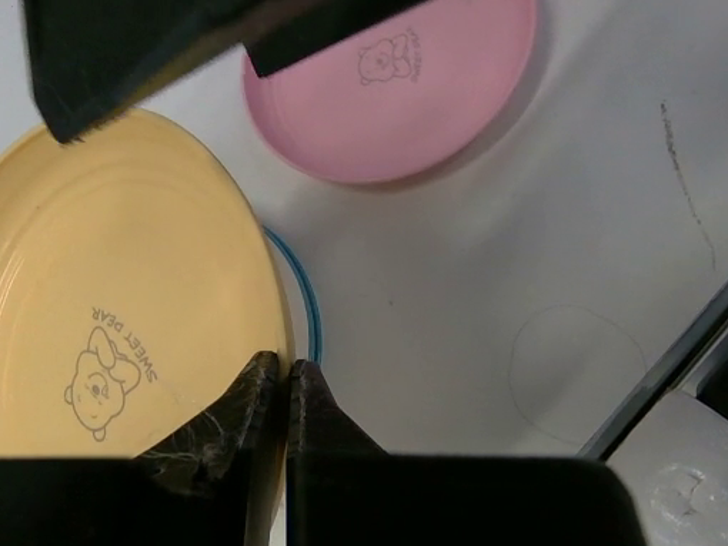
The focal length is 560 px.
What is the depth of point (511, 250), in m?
0.334
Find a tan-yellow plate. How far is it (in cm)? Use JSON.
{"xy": [103, 291], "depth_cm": 21.6}
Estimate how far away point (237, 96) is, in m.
0.432
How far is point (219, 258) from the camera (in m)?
0.180
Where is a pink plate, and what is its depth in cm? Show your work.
Location: (386, 103)
Edge pixels: (264, 139), (533, 42)
Size in pixels = √((533 − 264)² + (139 − 42)²) = 286 px
Physical size ≈ 18.0 cm
Depth = focal length × physical size ÷ size in pixels = 560 × 18.0 ÷ 286 = 35.2 cm
